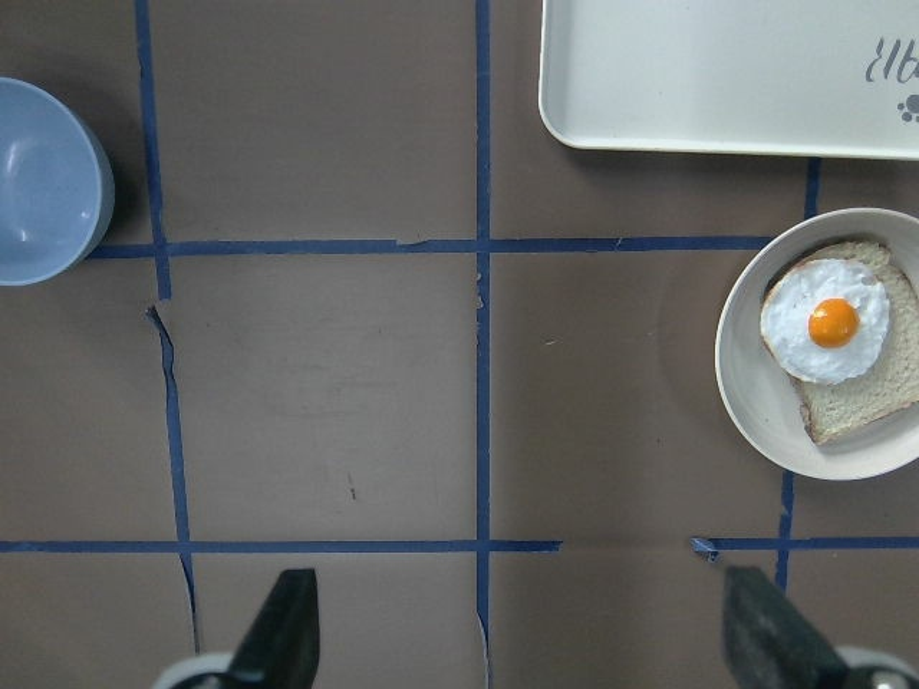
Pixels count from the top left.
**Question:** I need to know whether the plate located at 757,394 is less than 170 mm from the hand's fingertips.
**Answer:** No

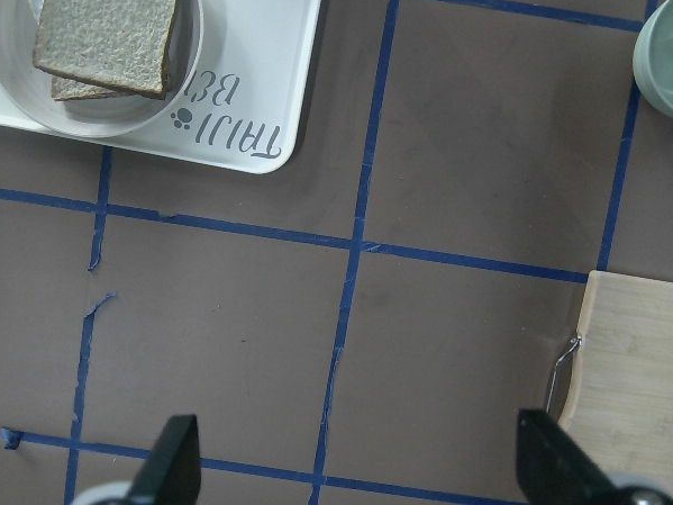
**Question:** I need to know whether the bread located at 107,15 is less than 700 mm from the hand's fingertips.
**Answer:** Yes

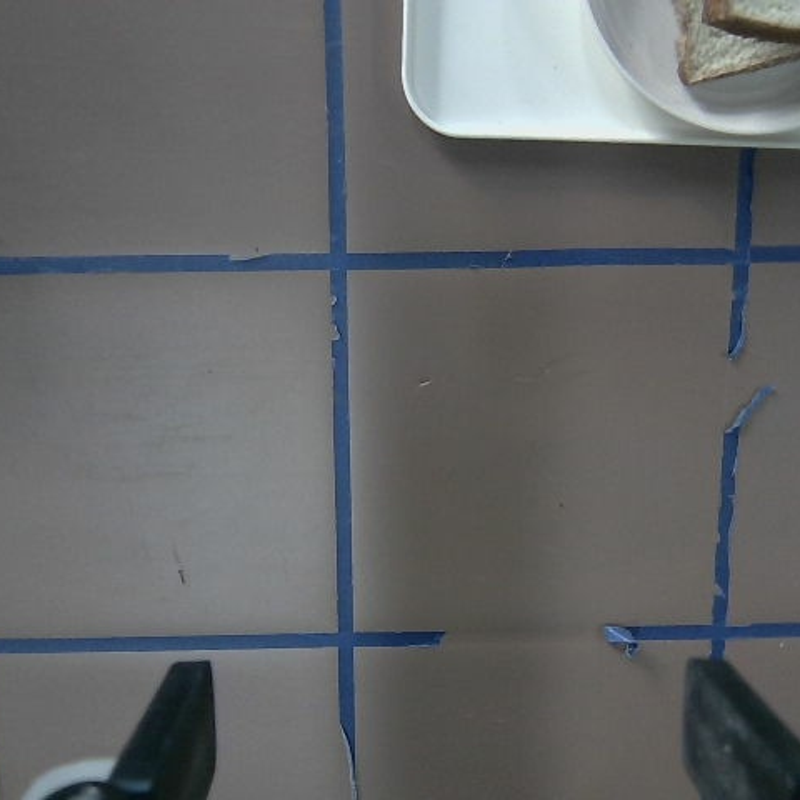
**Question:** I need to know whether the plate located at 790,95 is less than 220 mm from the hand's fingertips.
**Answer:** No

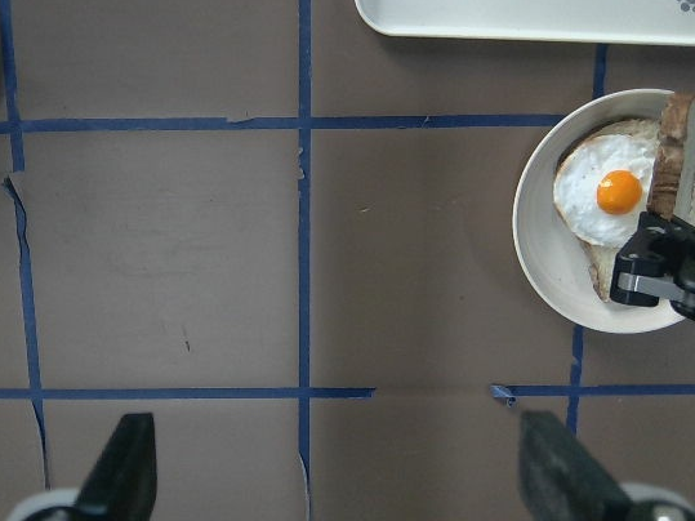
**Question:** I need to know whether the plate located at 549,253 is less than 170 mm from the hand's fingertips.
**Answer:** No

